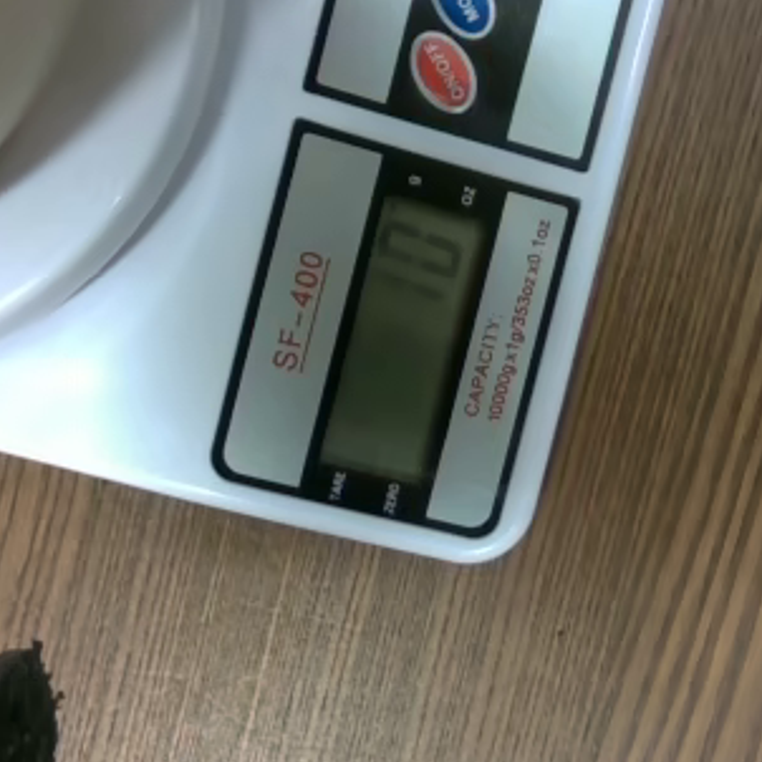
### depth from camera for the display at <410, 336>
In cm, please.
About 15.4 cm.

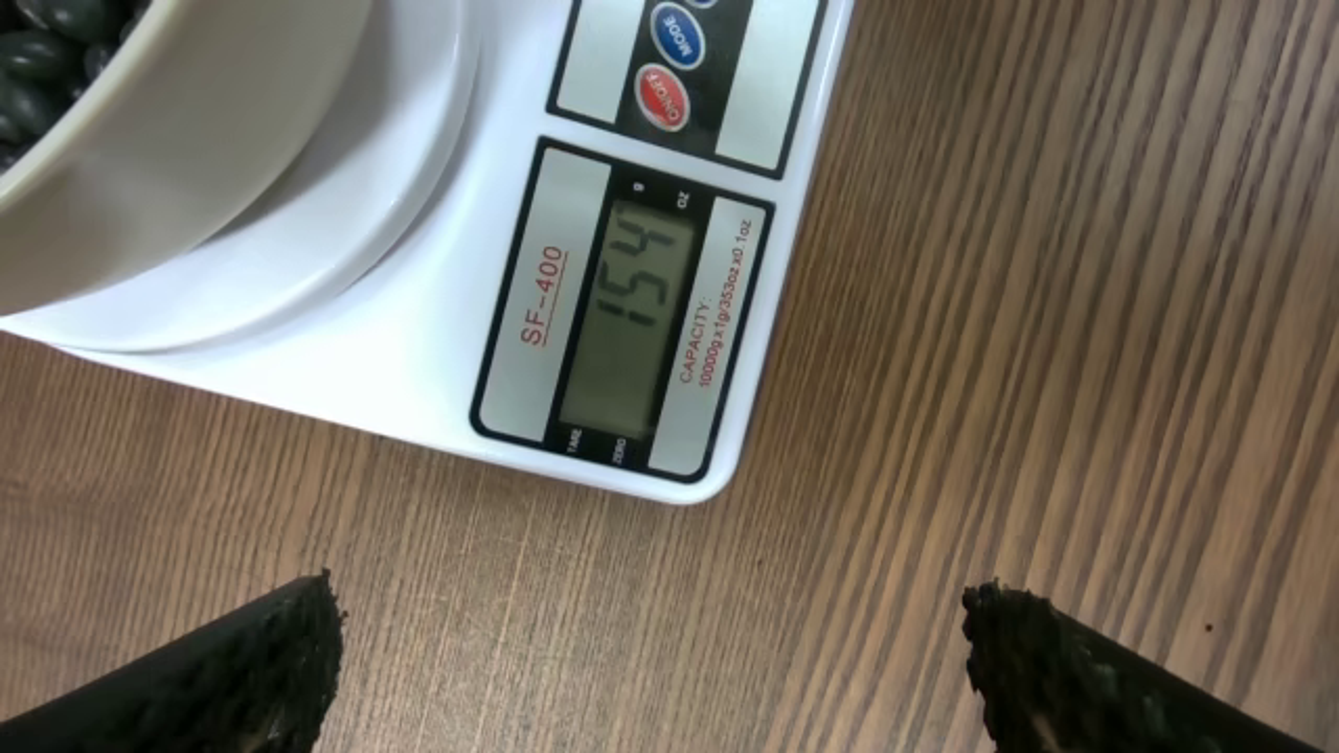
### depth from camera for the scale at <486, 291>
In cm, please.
About 15.0 cm.

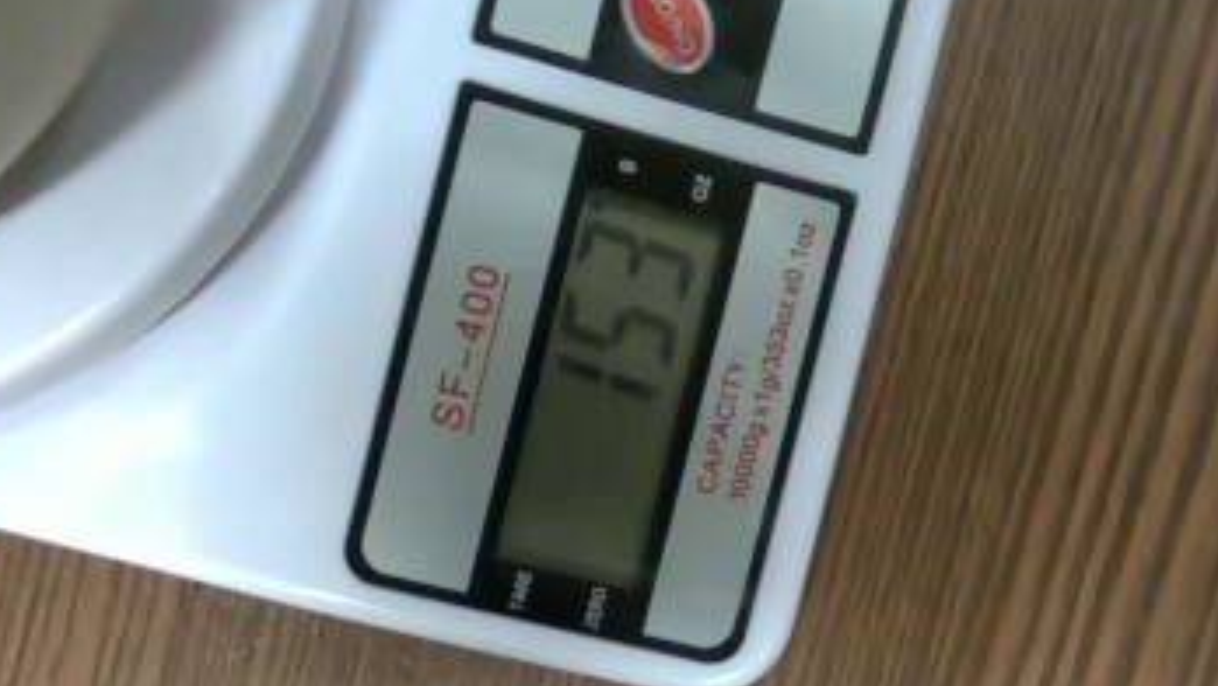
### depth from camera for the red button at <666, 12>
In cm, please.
About 15.2 cm.

